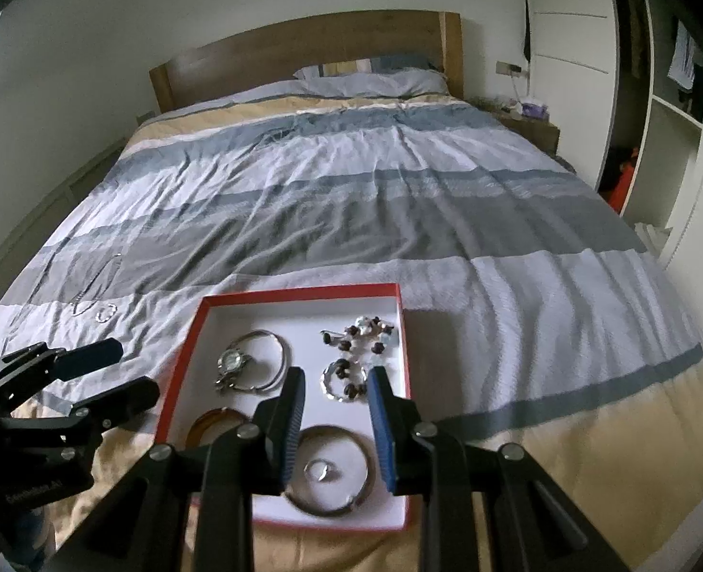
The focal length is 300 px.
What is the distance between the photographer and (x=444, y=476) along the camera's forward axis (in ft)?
0.190

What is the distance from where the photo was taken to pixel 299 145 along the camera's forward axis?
69.9 centimetres

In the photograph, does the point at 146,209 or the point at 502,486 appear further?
the point at 146,209

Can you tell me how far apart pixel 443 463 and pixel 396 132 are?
78.0 centimetres

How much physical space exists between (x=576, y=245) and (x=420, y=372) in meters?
0.299

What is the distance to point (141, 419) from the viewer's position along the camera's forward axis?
0.703ft

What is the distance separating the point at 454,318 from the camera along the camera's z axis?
269 mm

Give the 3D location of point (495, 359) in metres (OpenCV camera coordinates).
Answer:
(0.128, 0.063, 0.231)

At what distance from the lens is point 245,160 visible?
0.661 metres

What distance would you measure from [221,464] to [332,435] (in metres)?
0.168

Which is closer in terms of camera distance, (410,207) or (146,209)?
(410,207)

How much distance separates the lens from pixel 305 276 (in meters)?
0.330

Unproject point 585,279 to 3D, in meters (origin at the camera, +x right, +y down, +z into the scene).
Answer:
(0.286, -0.011, 0.274)

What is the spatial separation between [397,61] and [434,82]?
265mm

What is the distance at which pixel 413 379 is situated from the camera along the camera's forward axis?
23.3cm

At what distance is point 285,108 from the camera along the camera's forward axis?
1058 mm

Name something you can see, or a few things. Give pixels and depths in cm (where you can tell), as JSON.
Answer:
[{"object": "darker bangle", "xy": [336, 507]}, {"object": "silver necklace", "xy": [96, 281]}, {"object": "watch", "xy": [232, 360], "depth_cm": 26.3}]

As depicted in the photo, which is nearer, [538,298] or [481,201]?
[538,298]
